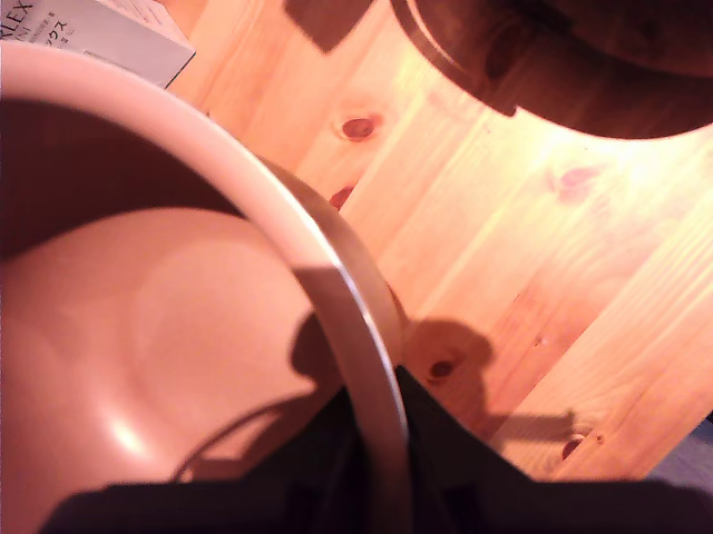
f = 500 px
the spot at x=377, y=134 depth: 30.9 centimeters
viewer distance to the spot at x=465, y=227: 29.8 centimeters
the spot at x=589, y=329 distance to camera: 28.1 centimeters
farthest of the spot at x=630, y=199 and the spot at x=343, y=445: The spot at x=630, y=199
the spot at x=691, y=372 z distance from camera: 26.6 centimeters
